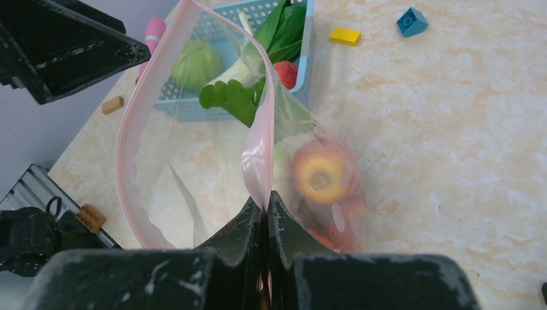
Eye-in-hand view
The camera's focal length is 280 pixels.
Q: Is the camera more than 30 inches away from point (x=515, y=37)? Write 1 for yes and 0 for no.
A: 0
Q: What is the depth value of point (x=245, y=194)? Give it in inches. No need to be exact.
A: 18
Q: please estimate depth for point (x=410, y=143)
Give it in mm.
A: 401
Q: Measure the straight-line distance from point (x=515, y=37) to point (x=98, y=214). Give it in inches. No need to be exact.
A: 30
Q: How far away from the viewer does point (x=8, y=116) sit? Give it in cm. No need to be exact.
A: 59
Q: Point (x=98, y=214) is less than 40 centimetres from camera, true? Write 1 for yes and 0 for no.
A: 0
